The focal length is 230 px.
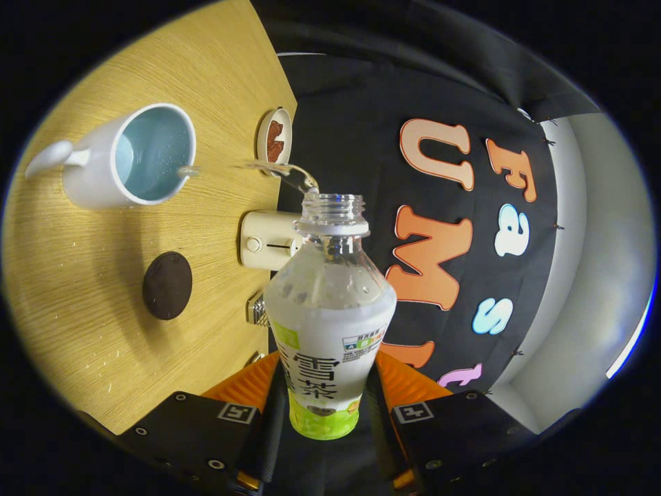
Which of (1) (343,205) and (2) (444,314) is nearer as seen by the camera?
(1) (343,205)

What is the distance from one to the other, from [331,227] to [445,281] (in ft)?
2.533

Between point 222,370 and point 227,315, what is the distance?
0.438ft

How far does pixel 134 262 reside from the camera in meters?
0.188

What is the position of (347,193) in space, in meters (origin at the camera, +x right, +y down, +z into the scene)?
(0.055, -0.205, 0.715)

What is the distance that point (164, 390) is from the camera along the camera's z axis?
0.181m

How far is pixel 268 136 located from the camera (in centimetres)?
51.9

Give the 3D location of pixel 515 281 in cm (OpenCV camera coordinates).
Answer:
(82.3, 15.8, 74.3)

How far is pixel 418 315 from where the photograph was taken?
2.423 ft

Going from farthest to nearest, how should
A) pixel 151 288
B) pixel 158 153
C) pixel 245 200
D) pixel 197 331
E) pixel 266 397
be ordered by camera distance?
pixel 245 200 → pixel 197 331 → pixel 151 288 → pixel 158 153 → pixel 266 397

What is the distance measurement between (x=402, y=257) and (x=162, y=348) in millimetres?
696

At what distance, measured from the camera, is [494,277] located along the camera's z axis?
2.418 feet

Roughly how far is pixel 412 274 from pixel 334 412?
671mm

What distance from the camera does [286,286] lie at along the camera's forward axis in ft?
0.295

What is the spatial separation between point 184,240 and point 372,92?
916 mm

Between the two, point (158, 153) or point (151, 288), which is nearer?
point (158, 153)

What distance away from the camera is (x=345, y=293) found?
85mm

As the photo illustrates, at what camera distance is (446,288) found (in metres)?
0.728

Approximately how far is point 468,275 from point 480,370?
0.633 meters

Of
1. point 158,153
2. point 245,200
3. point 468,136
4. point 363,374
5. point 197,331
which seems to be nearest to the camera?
point 363,374

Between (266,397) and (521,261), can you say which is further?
(521,261)

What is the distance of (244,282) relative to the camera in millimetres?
481

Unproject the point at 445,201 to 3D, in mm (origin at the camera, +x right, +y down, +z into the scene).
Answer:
(408, -193, 714)
